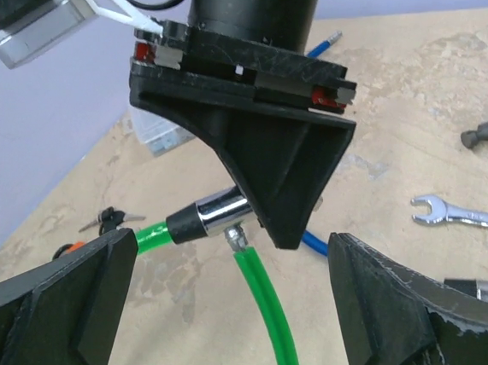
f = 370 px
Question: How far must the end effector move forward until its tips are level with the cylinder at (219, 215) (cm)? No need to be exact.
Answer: 4

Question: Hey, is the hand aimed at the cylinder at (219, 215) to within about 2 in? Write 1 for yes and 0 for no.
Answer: 1

